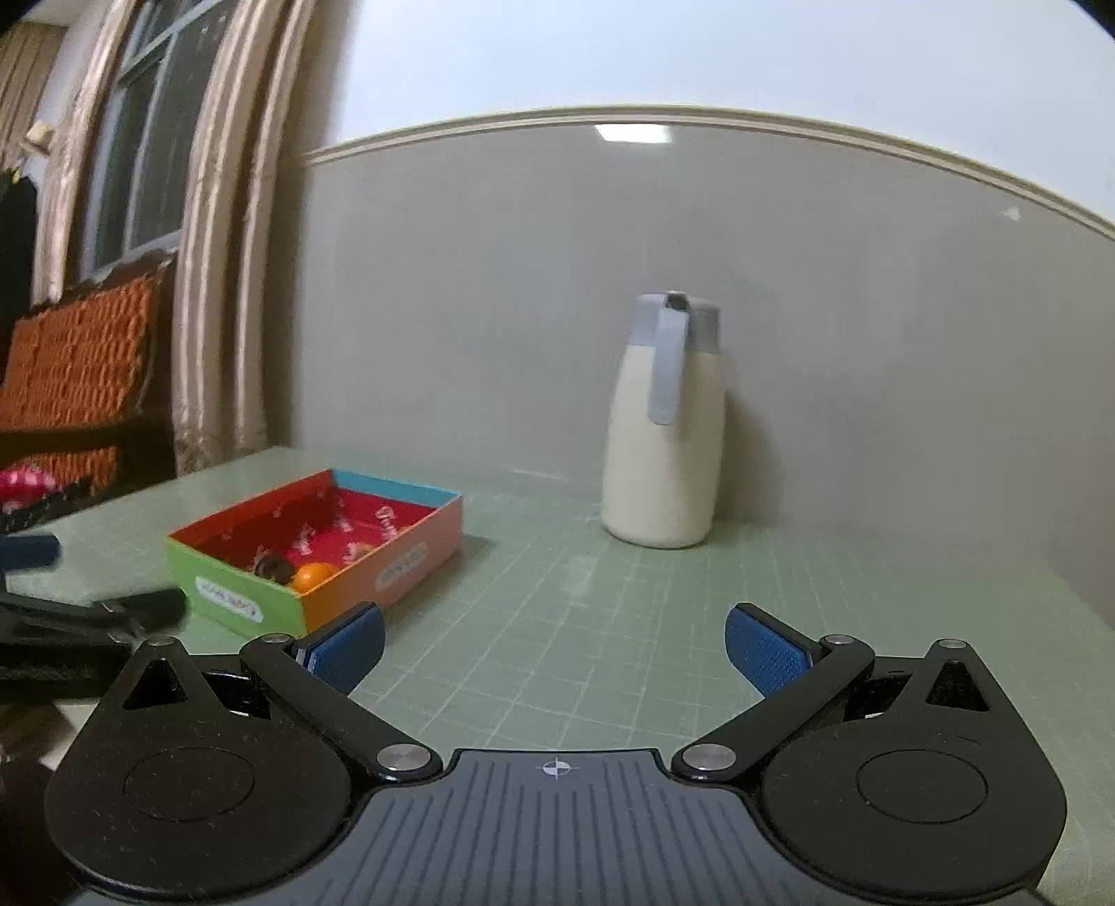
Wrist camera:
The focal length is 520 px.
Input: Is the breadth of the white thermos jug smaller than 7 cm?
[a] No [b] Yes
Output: [a]
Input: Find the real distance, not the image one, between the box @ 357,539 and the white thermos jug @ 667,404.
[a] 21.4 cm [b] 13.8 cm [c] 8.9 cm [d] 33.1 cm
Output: [d]
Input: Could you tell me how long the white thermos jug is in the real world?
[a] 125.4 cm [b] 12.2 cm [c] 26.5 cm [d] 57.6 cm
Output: [c]
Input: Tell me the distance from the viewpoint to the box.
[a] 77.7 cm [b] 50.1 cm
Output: [b]
